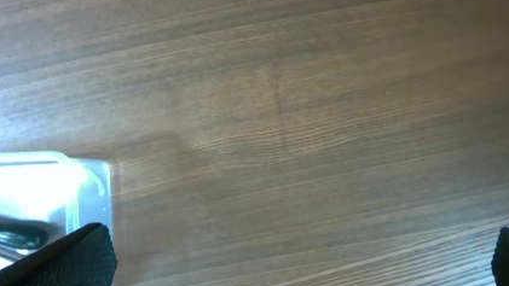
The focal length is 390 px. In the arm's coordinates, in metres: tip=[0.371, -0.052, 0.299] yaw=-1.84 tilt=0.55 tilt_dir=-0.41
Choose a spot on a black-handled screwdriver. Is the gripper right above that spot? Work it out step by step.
Black-handled screwdriver: at (19, 235)
Spot straight below the gripper: (280, 169)
Error right in the image ≈ -0.250 m
Error up in the image ≈ -0.066 m
Image right, in the arm's axes = (cos(yaw), sin(yaw)) = (cos(-1.84), sin(-1.84)) = (-0.266, -0.964)
Image up, in the arm's axes = (-sin(yaw), cos(yaw)) = (0.964, -0.266)
Move = error right × image right + error up × image up = -0.250 × (-0.266, -0.964) + (-0.066) × (0.964, -0.266) = (0.003, 0.259) m
Target = tip + move = (0.371, -0.052) + (0.003, 0.259) = (0.374, 0.207) m
Distance to move = √(0.003² + 0.259²) = 0.259 m
Lined up (within 0.02 m)? 0.259 ≥ 0.02, so no
